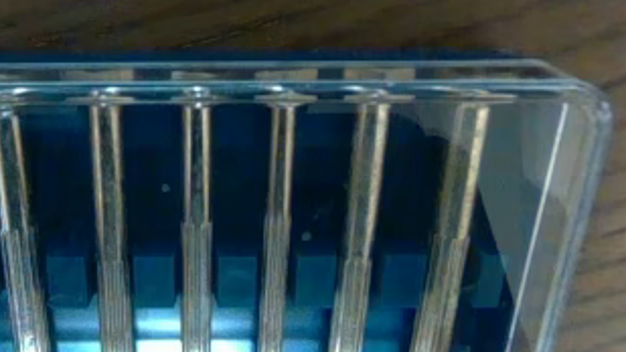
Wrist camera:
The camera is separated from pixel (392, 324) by 7.5 centimetres.
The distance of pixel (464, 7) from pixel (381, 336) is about 3.9 centimetres.
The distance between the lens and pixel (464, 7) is 8.1 centimetres.
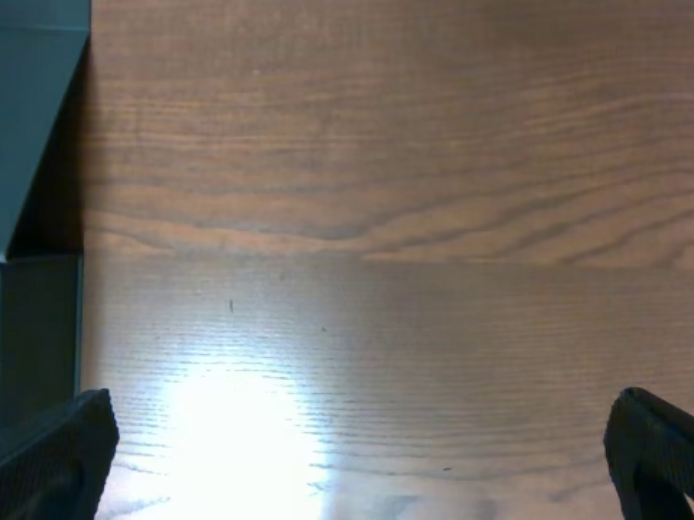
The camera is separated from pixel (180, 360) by 35.8 centimetres.
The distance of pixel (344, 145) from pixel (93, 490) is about 29.1 centimetres.
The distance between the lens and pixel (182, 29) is 33.9 centimetres.
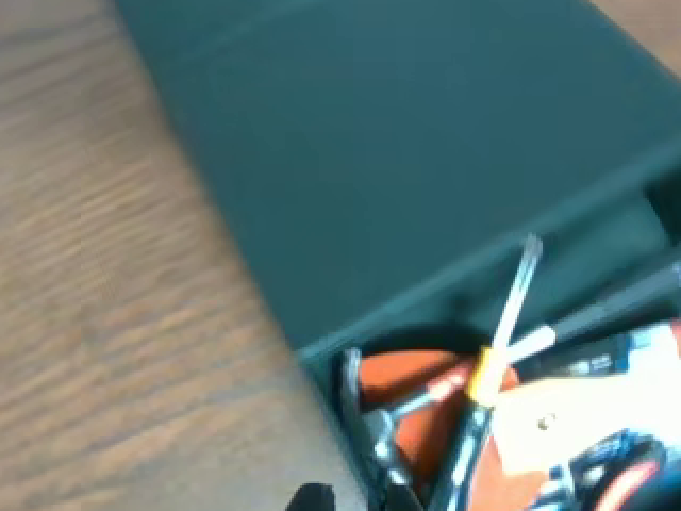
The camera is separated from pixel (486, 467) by 30.0 centimetres.
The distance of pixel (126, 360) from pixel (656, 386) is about 24.4 centimetres.
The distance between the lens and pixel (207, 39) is 36.2 centimetres.
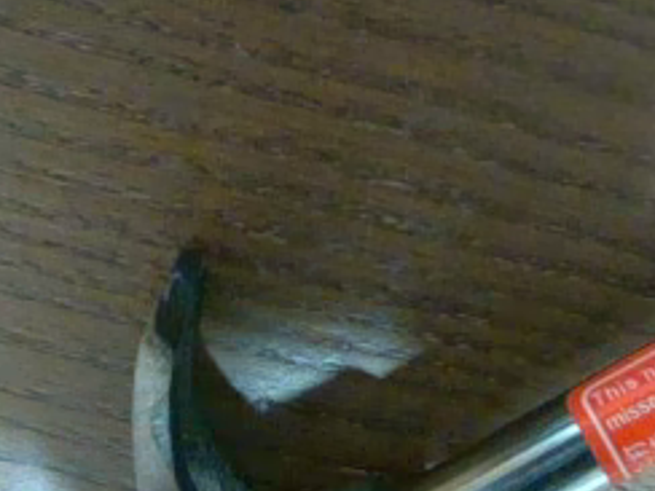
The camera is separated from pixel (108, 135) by 8.0 centimetres.
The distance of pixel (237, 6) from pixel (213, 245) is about 2.2 centimetres.
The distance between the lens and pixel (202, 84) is 7.8 centimetres.
